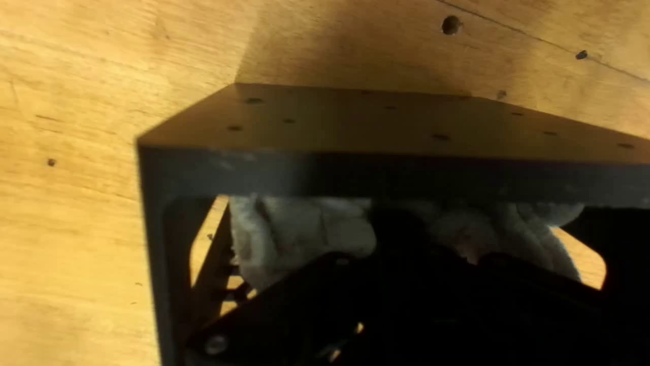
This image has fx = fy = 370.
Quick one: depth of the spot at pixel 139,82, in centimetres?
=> Estimated at 19.3 centimetres.
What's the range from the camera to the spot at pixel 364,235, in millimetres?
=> The camera is 145 millimetres from the spot at pixel 364,235.
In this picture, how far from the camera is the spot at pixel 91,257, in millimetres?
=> It's roughly 224 millimetres from the lens.
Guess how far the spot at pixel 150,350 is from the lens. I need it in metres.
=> About 0.250 metres.
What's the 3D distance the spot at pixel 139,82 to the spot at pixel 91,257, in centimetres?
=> Close to 11.1 centimetres.
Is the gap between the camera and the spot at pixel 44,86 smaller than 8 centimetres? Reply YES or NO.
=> NO
